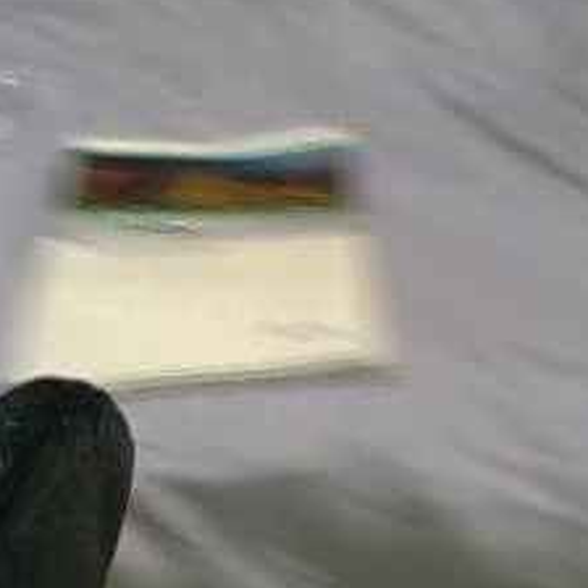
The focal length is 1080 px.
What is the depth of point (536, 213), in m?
0.709
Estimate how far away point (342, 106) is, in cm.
84.3
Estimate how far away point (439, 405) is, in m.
0.546
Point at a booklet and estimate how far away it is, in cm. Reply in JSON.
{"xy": [208, 258], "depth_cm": 65.0}
